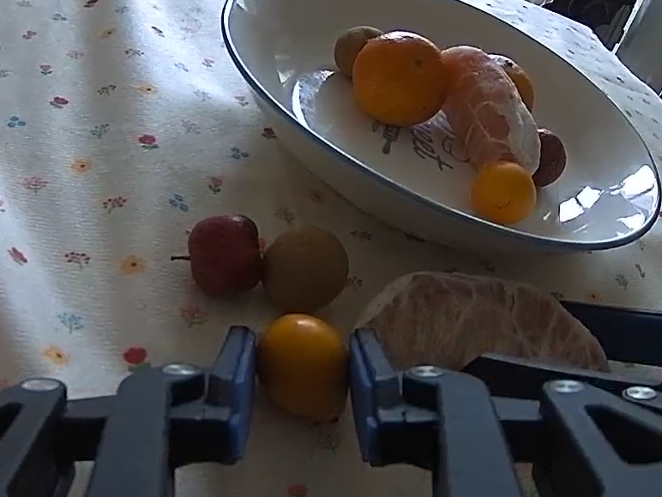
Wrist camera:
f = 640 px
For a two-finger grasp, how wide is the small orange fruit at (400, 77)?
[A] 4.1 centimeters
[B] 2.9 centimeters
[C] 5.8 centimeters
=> [A]
